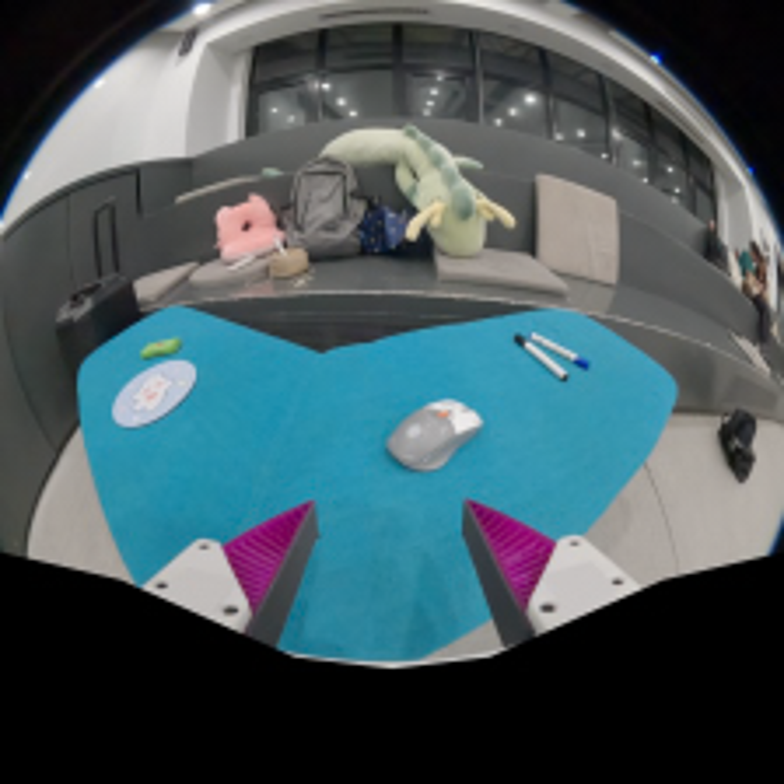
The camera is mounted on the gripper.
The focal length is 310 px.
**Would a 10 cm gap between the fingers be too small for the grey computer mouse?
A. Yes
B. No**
B. No

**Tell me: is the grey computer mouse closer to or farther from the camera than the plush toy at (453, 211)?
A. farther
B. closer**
B. closer

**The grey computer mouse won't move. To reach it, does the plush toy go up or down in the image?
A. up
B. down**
B. down

